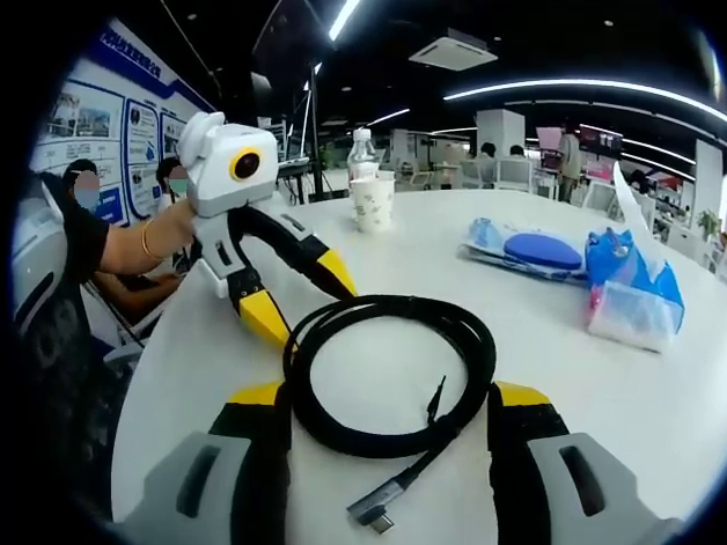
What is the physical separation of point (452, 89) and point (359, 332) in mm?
4850

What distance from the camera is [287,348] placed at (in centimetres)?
15.2

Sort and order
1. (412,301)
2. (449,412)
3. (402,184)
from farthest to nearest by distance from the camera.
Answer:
(402,184) > (412,301) > (449,412)

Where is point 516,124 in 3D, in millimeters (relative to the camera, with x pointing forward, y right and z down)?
(3214, 2686, -2726)

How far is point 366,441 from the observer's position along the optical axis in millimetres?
96

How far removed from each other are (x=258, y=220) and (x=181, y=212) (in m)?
0.083

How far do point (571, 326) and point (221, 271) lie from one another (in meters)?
0.282

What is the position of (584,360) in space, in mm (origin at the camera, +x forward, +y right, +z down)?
(115, 157, 62)

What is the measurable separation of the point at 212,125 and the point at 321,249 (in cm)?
15.0

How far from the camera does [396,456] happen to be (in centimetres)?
8.9

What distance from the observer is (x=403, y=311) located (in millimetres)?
191

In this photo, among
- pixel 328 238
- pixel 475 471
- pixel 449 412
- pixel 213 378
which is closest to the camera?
pixel 475 471

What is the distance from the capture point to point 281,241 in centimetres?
20.9

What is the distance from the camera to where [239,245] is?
183 mm

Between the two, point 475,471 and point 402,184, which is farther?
point 402,184

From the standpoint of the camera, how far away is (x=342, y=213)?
583mm

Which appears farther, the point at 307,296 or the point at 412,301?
the point at 307,296

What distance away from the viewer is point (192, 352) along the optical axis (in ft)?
0.540

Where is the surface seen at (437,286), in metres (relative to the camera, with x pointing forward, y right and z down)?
(0.235, 0.072, 0.014)

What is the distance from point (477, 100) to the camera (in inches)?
140.10

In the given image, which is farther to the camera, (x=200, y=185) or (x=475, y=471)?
(x=200, y=185)

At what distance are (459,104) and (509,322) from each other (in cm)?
533.6

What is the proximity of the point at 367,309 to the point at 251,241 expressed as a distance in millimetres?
344
